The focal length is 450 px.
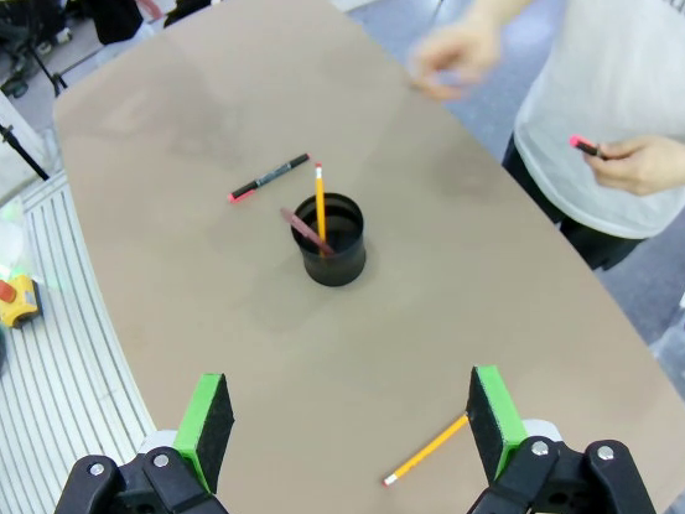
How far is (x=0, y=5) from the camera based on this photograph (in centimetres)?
198.6

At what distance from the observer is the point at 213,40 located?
79.6cm

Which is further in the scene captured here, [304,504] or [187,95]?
[187,95]

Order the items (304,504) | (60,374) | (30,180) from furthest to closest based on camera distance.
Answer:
(30,180) > (60,374) > (304,504)

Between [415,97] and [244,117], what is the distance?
0.923 feet

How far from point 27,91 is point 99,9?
115.6cm

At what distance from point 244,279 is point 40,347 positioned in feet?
1.576

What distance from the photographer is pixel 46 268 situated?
0.778 metres

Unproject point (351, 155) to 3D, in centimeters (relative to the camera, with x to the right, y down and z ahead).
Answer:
(1.3, -15.1, 65.8)

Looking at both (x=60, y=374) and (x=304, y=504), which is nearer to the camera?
(x=304, y=504)

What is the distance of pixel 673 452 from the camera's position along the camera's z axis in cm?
44.8

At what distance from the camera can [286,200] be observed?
63.6cm

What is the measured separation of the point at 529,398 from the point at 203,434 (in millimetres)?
493

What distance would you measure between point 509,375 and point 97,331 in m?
0.675

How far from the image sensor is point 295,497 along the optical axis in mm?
478

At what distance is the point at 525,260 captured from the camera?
573mm

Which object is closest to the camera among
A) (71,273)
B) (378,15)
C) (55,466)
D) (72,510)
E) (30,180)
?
(72,510)

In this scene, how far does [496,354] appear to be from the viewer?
529 millimetres

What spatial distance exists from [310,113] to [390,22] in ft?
5.881

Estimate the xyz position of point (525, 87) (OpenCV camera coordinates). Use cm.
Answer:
(87.1, -80.5, 191.6)

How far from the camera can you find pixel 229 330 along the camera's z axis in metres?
0.565

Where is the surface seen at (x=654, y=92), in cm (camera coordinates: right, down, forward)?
(39.6, -20.8, 44.7)

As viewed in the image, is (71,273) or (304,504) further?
(71,273)
